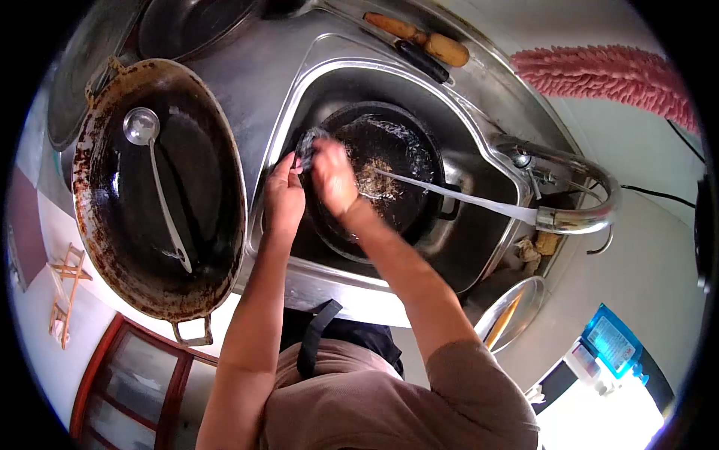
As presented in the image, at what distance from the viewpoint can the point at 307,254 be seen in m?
0.68

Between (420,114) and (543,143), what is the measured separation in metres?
0.32

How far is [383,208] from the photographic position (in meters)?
0.56

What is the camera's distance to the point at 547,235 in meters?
0.46

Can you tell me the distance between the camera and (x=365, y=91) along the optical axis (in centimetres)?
44.7

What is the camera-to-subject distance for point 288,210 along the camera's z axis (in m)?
0.32

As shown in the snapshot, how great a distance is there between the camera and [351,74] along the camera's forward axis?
431 mm

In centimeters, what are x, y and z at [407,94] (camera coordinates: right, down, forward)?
(10.4, -31.6, 44.9)

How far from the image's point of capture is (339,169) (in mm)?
385

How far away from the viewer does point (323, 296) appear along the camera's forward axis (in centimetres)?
43.4

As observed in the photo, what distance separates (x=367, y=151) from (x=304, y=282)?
31.7cm

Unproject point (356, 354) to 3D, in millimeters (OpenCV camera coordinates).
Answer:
(-11, 246, 424)

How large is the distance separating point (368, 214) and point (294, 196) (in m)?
0.14

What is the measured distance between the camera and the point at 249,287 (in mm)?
289

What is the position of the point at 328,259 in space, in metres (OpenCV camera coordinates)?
(-0.098, 0.077, 0.683)

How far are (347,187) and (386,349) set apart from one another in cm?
37.6

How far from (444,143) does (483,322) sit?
47.2 centimetres
